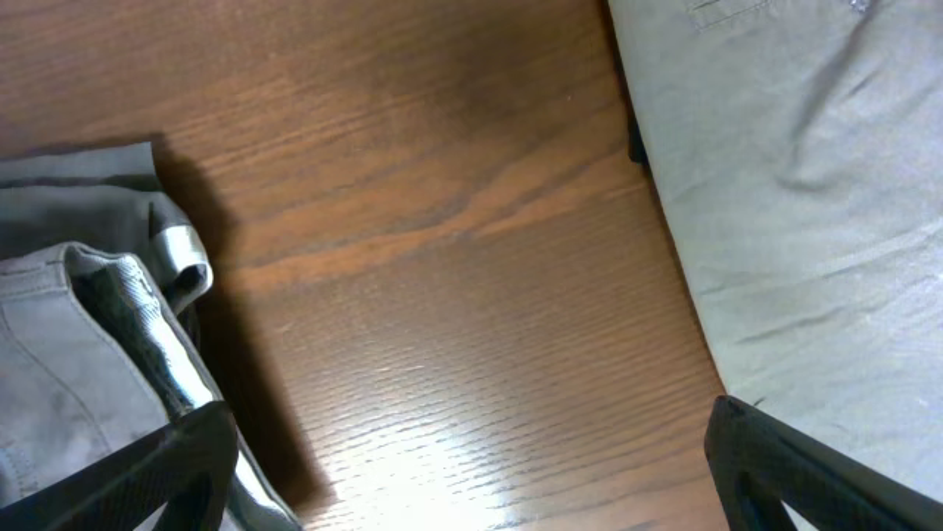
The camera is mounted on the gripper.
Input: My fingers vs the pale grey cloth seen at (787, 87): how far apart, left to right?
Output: right 0.153 m
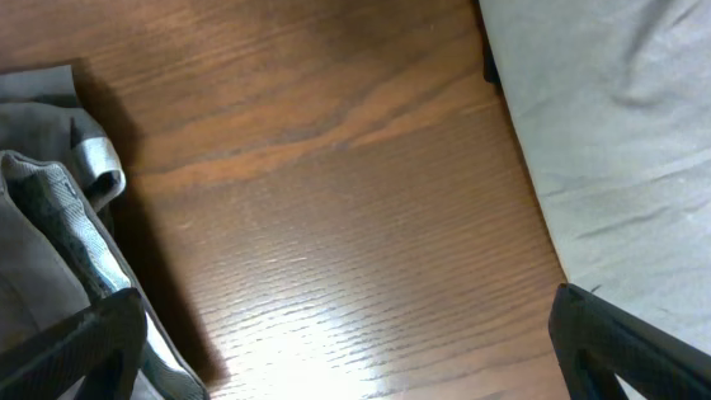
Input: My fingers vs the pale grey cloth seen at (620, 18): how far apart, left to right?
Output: right 0.152 m
